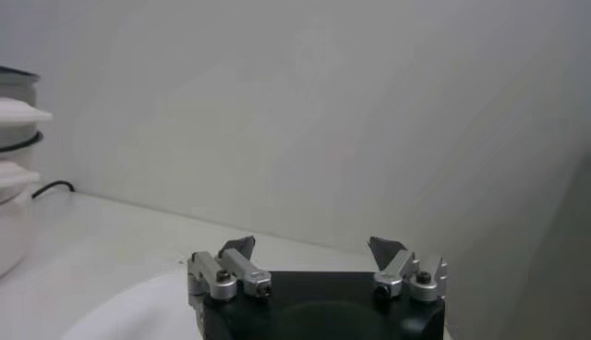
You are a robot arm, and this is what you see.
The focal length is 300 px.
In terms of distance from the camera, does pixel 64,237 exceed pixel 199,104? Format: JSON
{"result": false}

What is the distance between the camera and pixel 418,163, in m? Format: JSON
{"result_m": 0.50}

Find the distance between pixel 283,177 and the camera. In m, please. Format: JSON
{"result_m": 0.54}

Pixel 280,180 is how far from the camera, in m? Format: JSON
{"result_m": 0.54}

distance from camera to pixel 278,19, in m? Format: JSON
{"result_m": 0.49}

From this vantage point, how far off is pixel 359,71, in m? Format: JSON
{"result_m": 0.48}

